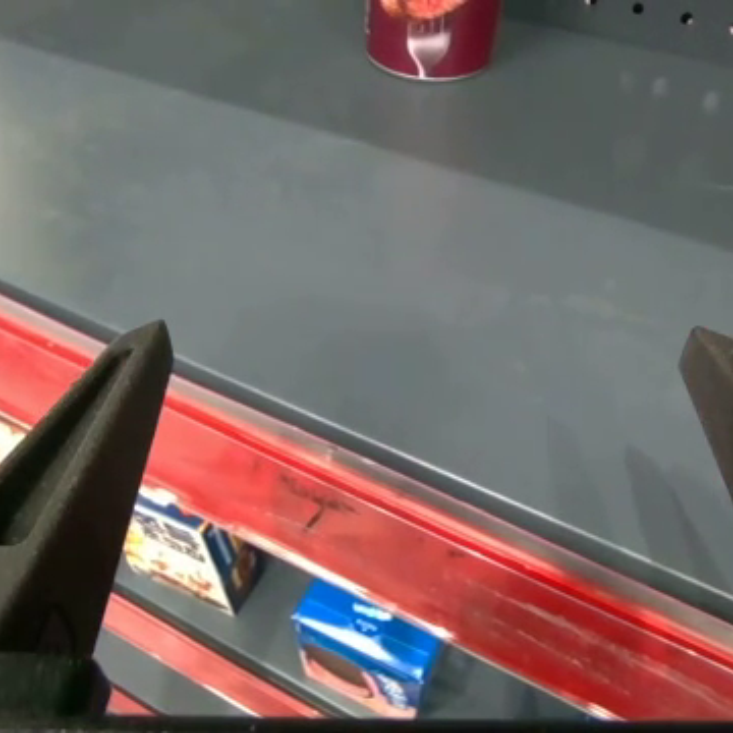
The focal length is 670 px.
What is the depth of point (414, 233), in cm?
26.7
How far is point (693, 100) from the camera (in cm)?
33.0
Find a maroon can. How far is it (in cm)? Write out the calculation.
Location: (430, 33)
Endpoints: (367, 40), (493, 40)
Span in the image = 493 - 367 = 126 px
Actual span: about 6.8 cm
Depth = focal length * actual span / span in the image = 670 * 6.8 / 126 = 36.2 cm
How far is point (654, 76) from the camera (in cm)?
34.4
